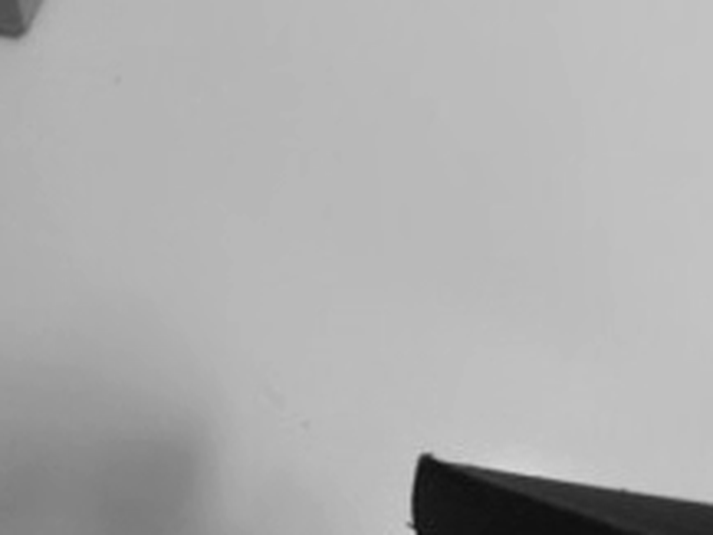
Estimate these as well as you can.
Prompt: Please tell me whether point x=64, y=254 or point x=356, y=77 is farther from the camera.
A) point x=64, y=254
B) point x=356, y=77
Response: B

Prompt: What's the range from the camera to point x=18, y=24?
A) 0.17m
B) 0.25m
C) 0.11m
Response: A

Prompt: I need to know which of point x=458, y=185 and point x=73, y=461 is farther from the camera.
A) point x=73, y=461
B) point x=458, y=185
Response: B

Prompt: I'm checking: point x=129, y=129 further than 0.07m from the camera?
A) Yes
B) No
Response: A

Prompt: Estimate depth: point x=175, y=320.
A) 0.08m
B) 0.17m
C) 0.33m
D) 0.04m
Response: B

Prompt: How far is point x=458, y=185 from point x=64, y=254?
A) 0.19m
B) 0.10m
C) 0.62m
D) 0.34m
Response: B

